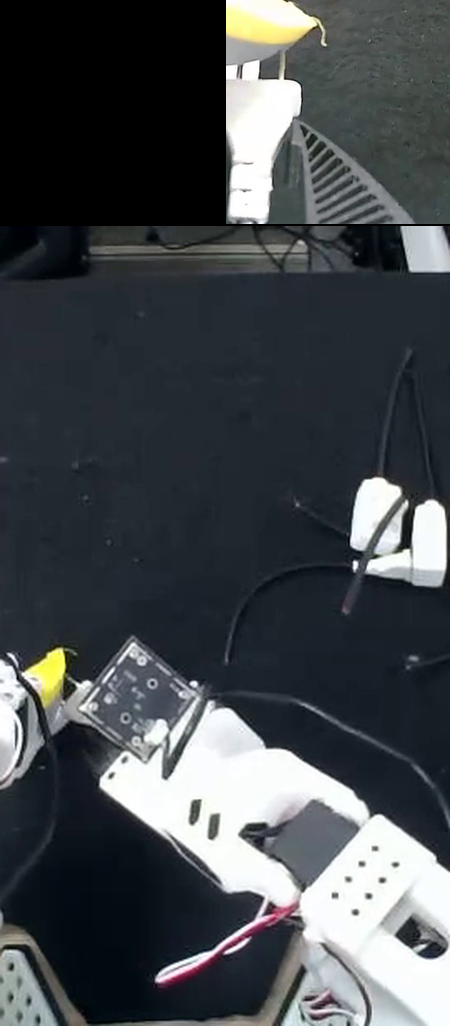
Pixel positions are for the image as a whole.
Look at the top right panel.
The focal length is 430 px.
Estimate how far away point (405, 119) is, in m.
0.206
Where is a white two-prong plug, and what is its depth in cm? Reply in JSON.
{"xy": [256, 114], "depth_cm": 12.0}
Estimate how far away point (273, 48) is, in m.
0.112
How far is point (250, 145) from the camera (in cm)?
11.6
